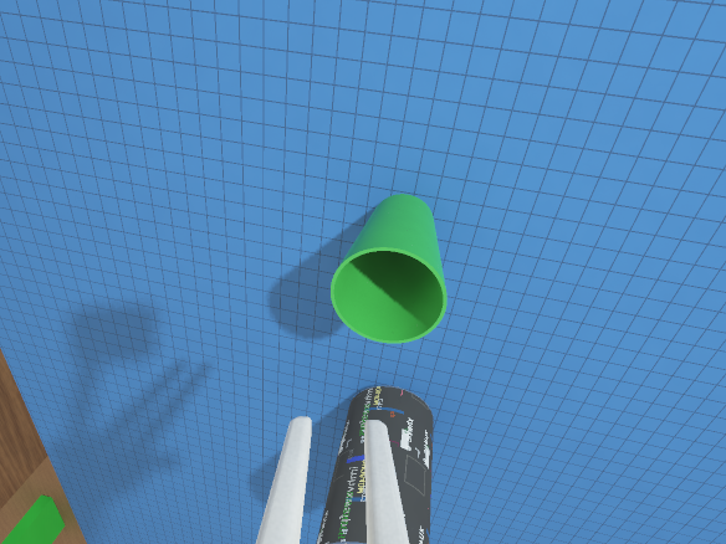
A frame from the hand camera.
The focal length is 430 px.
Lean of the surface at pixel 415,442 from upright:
0 degrees
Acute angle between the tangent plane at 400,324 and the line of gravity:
5 degrees
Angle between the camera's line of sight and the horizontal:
57 degrees
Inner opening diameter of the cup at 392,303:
1.9 inches
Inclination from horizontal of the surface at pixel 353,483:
90 degrees
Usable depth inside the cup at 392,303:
3.0 inches
